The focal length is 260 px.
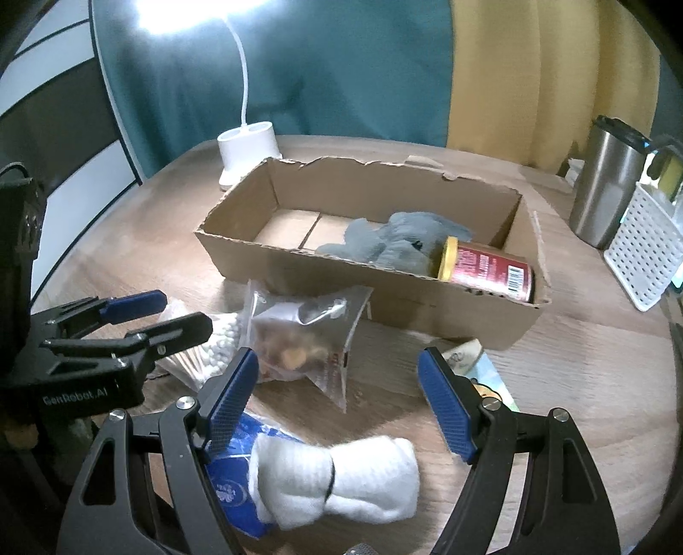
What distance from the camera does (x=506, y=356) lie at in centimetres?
16.1

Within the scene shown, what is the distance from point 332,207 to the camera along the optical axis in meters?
0.27

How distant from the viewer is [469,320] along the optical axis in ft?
0.49

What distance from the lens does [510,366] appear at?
155 millimetres

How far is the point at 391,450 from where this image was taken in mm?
111

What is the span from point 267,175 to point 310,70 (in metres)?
0.29

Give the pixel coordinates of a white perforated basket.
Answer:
(645,248)

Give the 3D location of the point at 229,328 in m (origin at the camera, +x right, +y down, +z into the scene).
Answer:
(-0.076, 0.034, 0.170)

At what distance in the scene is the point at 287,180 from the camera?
0.858 feet

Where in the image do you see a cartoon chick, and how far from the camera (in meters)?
(483, 376), 0.133 meters

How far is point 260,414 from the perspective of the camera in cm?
15.4

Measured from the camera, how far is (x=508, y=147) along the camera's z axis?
1.160 ft

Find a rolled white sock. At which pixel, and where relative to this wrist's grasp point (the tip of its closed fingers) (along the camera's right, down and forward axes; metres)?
[337, 478], offset (-0.001, 0.056, -0.032)

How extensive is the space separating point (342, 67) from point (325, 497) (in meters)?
0.54

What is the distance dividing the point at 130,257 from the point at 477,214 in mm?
422

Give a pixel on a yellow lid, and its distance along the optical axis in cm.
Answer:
(449, 259), 15.1 cm

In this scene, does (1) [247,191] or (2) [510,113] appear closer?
(1) [247,191]

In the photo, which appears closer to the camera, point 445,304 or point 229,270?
point 445,304

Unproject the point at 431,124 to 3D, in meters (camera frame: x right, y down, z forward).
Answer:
(0.167, -0.278, 0.391)

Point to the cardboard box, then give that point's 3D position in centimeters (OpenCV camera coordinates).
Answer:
(384,308), at (3.1, 1.8, 17.2)

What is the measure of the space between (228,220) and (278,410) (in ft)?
0.55

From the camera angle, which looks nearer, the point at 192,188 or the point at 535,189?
the point at 535,189

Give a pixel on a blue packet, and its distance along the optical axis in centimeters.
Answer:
[231, 483], 10.7 centimeters
